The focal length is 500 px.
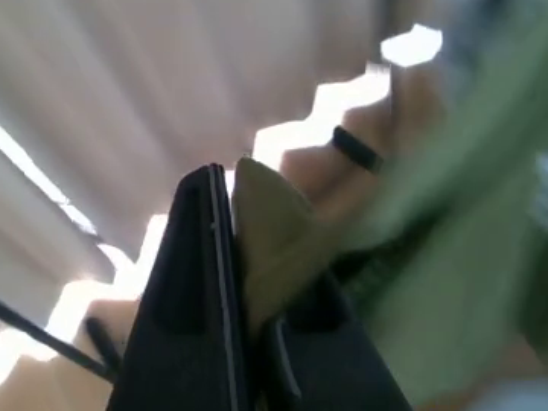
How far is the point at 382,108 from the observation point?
1.284m

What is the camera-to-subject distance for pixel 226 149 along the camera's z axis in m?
1.152

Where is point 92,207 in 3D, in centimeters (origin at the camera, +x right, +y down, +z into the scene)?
(-37.5, 0.4, 99.0)

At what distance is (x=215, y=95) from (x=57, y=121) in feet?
1.066

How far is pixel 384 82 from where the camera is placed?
1.325m

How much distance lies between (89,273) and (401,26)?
0.947 metres

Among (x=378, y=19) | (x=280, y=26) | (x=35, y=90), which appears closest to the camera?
(x=35, y=90)

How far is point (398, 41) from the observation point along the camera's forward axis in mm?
1300

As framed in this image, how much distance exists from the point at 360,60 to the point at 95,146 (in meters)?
0.677

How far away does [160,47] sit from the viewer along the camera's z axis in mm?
864

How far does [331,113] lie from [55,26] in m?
0.751

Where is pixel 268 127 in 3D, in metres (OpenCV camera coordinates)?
(-0.017, -0.186, 1.202)

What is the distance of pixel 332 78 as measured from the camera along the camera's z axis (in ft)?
4.035

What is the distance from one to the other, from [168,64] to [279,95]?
0.321m

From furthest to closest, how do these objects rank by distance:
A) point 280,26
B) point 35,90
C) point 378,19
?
point 378,19 → point 280,26 → point 35,90

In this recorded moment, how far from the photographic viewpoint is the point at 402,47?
4.325 ft

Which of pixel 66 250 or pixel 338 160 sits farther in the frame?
pixel 338 160

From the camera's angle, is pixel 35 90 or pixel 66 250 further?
pixel 66 250

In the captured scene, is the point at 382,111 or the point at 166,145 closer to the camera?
the point at 166,145

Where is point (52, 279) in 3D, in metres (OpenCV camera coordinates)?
(-0.509, 0.171, 1.089)

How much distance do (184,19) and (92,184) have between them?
1.211 ft

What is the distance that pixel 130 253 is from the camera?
1.154 m

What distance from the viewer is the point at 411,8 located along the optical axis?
1.244 m
